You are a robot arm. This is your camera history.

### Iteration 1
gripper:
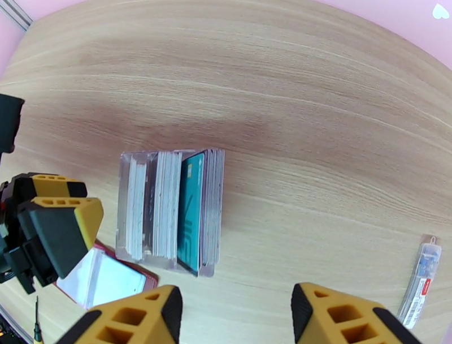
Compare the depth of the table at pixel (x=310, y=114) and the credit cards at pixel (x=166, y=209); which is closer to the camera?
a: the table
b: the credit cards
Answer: b: the credit cards
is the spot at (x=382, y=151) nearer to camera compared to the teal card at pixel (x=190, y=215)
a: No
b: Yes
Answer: a: No
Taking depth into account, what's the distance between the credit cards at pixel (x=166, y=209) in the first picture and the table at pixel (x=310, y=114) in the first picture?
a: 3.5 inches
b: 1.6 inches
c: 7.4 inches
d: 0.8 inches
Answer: c: 7.4 inches

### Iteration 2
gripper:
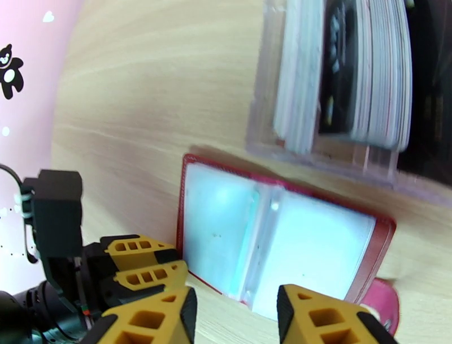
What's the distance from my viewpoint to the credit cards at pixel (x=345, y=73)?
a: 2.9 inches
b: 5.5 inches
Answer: a: 2.9 inches
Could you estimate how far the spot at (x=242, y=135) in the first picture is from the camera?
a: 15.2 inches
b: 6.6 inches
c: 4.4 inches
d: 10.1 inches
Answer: d: 10.1 inches
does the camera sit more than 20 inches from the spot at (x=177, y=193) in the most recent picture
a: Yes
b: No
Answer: b: No
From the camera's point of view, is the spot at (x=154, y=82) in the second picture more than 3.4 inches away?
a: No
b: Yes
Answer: b: Yes
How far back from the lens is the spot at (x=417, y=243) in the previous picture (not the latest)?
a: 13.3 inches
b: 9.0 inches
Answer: b: 9.0 inches
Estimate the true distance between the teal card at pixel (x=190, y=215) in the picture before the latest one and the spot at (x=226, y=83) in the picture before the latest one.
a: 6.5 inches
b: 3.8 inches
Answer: a: 6.5 inches
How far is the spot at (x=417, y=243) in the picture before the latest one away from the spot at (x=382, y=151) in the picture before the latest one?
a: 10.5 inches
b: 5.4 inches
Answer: b: 5.4 inches
